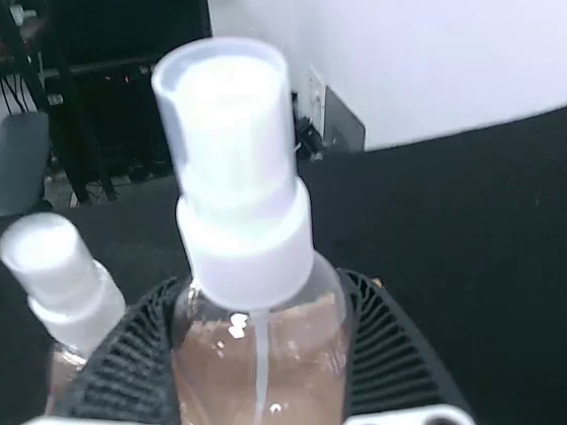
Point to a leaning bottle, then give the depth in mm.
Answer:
[64,276], 141 mm

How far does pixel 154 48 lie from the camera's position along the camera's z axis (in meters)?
1.25

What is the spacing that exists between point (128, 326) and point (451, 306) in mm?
212

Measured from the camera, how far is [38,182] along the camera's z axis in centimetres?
54.7

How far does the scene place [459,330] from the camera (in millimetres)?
254

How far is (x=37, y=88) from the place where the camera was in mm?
907

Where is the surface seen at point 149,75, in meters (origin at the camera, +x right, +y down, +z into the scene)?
(-0.349, -0.357, 1.214)

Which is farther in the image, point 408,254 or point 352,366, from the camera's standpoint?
point 408,254

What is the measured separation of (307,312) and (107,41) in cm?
124.4

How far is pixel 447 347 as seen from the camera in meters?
0.25

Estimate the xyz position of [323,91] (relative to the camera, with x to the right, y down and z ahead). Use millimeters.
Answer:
(99, -299, 1140)

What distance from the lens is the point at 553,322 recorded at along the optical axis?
0.25 meters

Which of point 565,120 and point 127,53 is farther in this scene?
point 127,53

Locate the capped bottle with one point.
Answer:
(240,214)

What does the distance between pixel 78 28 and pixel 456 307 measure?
115.2 centimetres

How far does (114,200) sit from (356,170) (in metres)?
0.19

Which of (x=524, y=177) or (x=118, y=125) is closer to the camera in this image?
(x=524, y=177)

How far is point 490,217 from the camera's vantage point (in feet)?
1.05

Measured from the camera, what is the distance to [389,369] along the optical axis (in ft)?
0.30
